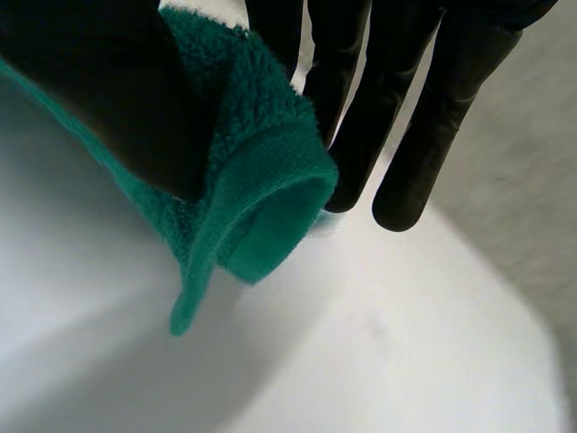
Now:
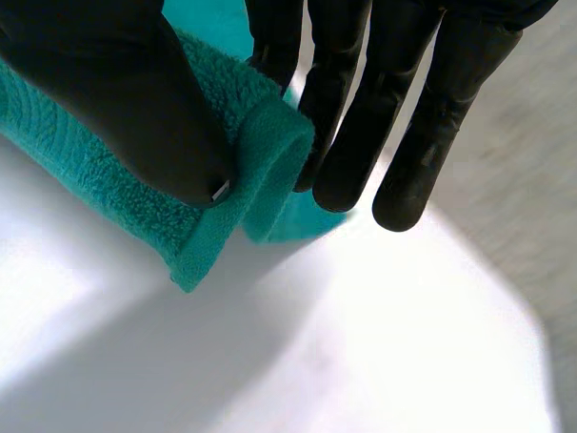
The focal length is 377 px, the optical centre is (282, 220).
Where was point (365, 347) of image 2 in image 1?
[406, 328]
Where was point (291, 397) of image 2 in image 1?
[357, 354]
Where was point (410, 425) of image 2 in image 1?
[445, 390]
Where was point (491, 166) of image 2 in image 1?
[505, 190]
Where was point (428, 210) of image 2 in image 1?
[449, 228]
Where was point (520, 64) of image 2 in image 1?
[529, 104]
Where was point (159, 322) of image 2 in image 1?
[264, 290]
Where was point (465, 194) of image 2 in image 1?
[482, 214]
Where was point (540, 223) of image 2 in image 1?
[550, 241]
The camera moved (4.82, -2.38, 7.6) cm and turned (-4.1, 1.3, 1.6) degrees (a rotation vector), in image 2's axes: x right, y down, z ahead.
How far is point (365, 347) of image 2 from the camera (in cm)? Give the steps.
Same point in image 1: (406, 328)
Lens distortion: small
Without the rotation = (406, 328) rotated by (4.1, -1.3, -1.6) degrees = (397, 295)
Shift in y = 295 − 347 = -52 px
Pixels from centre = 295 − 220 = 75 px
Depth = (focal length × move down − pixels from centre × move ahead) / shift = (377 × (-2.38) − 75 × 7.6) / (-52) = (-897.26 − 570) / (-52) = -1467.26 / (-52) = 28.2 cm
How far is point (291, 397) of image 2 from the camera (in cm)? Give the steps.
Same point in image 1: (357, 354)
Lens distortion: small
Without the rotation = (357, 354) rotated by (4.1, -1.3, -1.6) degrees = (350, 322)
Shift in y = 322 − 397 = -75 px
Pixels from centre = 322 − 220 = 102 px
Depth = (focal length × move down − pixels from centre × move ahead) / shift = (377 × (-2.38) − 102 × 7.6) / (-75) = (-897.26 − 775.2) / (-75) = -1672.46 / (-75) = 22.3 cm
